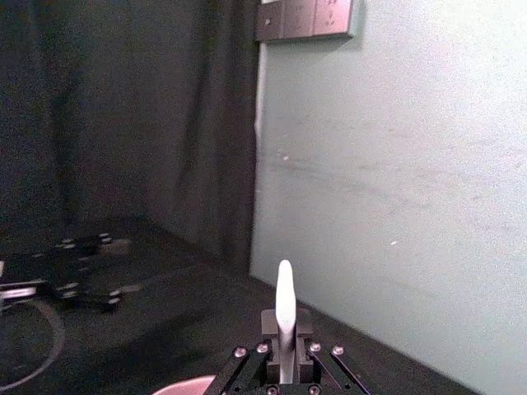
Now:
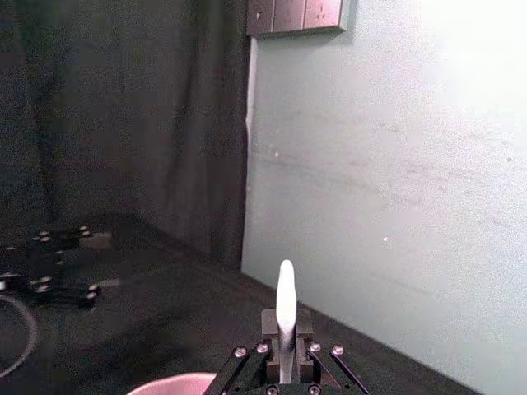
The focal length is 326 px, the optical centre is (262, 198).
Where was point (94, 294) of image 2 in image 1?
[116, 299]
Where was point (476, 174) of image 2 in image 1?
[484, 180]
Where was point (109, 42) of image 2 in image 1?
[123, 50]
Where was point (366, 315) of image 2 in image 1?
[373, 317]
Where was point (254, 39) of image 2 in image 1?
[263, 44]
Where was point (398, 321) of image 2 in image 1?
[406, 323]
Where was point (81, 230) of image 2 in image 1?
[102, 237]
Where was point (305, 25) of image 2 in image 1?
[314, 32]
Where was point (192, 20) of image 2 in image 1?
[202, 26]
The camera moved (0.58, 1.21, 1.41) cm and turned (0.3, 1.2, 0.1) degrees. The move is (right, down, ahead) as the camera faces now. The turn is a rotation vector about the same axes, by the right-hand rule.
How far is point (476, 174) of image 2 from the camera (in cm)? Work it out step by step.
In image 1: (484, 180)
Lens distortion: small
Without the rotation = (484, 180) rotated by (-0.3, -1.2, -0.1) degrees = (474, 182)
Disparity in y = 182 − 174 = 8 px, too small to triangulate
Depth ≈ 59.6 cm
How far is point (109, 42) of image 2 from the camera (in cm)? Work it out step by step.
In image 1: (123, 50)
Lens distortion: small
Without the rotation = (123, 50) rotated by (-0.3, -1.2, -0.1) degrees = (115, 51)
Disparity in y = 51 − 42 = 9 px, too small to triangulate
Depth ≈ 70.9 cm
